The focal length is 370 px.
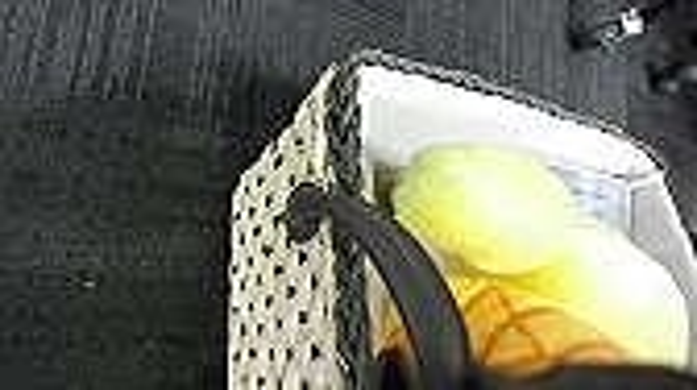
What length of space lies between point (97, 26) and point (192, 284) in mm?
222

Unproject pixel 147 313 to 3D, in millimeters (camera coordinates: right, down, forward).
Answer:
(-157, 87, 297)

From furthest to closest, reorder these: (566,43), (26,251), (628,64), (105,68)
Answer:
1. (628,64)
2. (566,43)
3. (105,68)
4. (26,251)

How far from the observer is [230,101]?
349 millimetres

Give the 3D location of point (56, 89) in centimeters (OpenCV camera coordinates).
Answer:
(-21.7, -8.8, 27.8)

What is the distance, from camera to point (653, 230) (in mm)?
368

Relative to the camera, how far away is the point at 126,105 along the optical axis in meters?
0.302

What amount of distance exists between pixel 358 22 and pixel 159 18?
0.722 ft

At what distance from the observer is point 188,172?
0.323m

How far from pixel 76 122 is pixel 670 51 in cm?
135.5

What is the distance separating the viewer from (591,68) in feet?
2.458

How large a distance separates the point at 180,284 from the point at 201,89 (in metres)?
0.173

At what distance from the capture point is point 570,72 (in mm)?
701

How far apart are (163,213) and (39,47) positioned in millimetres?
150

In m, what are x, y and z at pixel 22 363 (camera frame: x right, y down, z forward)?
(-0.221, 0.109, 0.255)

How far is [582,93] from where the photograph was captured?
0.718 metres

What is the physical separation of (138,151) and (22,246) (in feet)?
0.340

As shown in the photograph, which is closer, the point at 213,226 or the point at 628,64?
the point at 213,226

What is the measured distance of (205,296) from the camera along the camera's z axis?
1.052 ft

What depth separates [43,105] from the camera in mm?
273

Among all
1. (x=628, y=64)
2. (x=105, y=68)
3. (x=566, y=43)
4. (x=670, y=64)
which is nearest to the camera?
(x=105, y=68)

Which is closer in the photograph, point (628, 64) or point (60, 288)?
point (60, 288)
